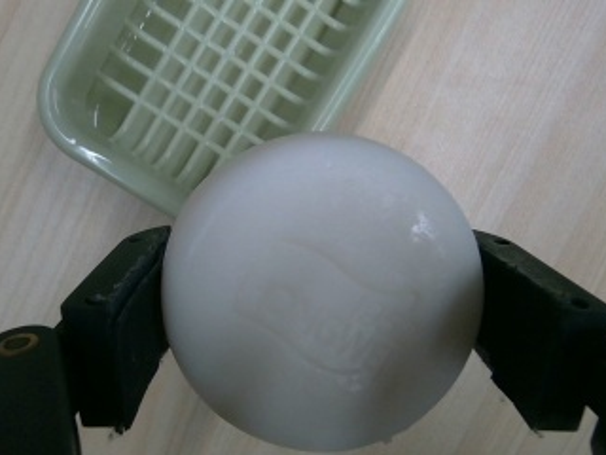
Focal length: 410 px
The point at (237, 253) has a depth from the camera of 0.074 metres.
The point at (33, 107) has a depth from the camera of 0.150 metres.
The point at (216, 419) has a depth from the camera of 0.172 metres.
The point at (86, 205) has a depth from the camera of 0.156 metres.
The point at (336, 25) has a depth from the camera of 0.146 metres.
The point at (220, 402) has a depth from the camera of 0.079 metres.
